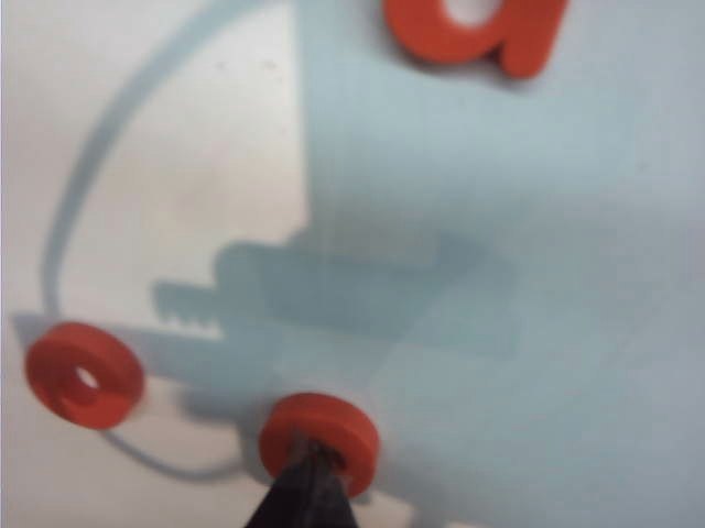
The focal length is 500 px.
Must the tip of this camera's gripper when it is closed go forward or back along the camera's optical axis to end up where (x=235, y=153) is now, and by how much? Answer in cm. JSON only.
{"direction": "back", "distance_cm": 1.7}

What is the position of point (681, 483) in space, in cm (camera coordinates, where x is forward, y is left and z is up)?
(9.3, -6.0, -4.1)

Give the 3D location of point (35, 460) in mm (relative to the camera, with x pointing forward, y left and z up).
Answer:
(126, 81, -50)

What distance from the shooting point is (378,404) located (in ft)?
0.32

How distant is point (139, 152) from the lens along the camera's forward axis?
8.1 cm

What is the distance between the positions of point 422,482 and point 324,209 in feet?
0.21

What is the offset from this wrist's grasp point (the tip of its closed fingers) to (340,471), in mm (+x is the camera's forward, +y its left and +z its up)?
(4, -5, -4)

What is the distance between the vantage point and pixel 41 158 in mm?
85

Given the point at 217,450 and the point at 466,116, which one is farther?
the point at 217,450

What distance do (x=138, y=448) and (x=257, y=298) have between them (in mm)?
55

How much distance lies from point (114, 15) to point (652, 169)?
7.8 centimetres

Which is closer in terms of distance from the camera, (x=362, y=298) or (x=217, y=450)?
(x=362, y=298)

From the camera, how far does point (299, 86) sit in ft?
0.24

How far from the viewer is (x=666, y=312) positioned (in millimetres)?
78

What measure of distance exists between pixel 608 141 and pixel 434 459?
68 mm

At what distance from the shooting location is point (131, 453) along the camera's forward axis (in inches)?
4.64

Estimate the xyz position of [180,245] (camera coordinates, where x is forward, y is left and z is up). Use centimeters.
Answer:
(8.8, 3.1, 0.3)

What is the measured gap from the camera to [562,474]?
3.83 inches

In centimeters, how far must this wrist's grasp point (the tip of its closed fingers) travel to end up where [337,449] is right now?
0.5

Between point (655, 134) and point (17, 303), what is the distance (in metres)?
0.12

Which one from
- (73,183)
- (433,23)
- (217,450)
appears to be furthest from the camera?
(217,450)

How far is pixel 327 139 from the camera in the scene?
0.07m

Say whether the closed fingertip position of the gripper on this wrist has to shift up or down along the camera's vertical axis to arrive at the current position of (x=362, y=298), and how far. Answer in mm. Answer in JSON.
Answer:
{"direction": "up", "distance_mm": 31}

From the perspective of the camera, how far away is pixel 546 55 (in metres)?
0.06

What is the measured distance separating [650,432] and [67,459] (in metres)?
0.13

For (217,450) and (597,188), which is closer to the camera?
(597,188)

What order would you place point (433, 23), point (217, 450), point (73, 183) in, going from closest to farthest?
point (433, 23) → point (73, 183) → point (217, 450)
